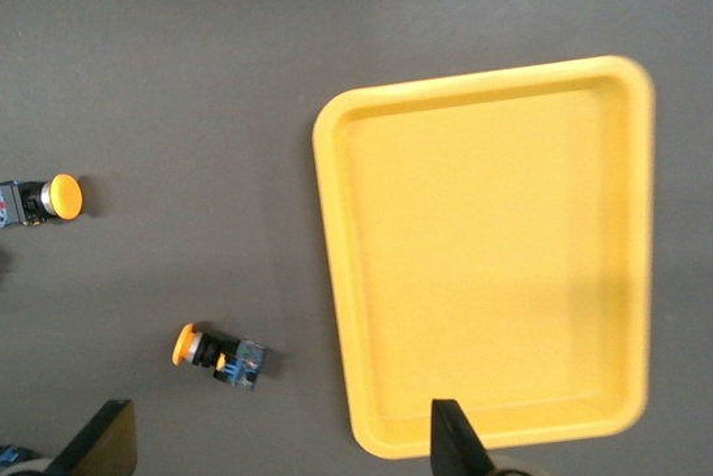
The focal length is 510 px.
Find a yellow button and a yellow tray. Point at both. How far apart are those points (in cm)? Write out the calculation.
Yellow button: pixel (65, 194), depth ≈ 42.9 cm
Yellow tray: pixel (486, 197), depth ≈ 44.2 cm
Gap in the image plane ≈ 36.4 cm
Depth gap = 44.2 − 42.9 = 1.3 cm
Distance = √(gap in the image plane² + depth gap²) = √(36.4² + 1.3²) = 36.4 cm
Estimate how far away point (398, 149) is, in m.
0.433
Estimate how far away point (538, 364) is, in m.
0.478
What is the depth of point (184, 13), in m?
0.415
